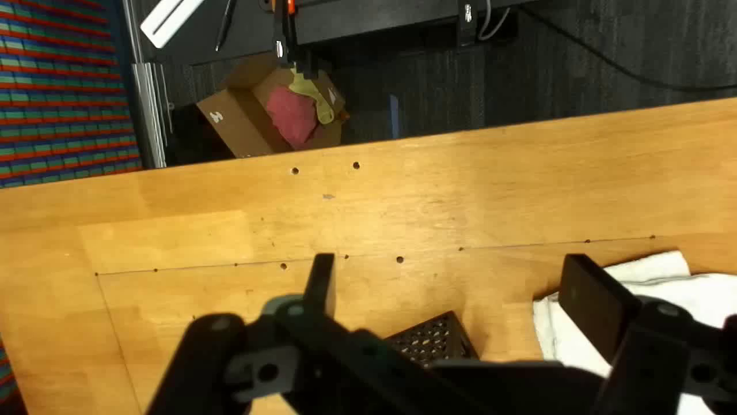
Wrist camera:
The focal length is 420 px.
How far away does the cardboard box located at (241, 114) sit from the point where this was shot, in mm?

1255 mm.

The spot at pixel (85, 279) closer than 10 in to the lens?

No

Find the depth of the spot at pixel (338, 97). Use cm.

I'd say 128.2 cm.

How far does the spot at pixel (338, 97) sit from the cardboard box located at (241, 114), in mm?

Straight line: 294 mm.

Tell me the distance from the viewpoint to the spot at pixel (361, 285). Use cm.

Somewhere near 55.8 cm.

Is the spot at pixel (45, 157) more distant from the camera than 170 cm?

No

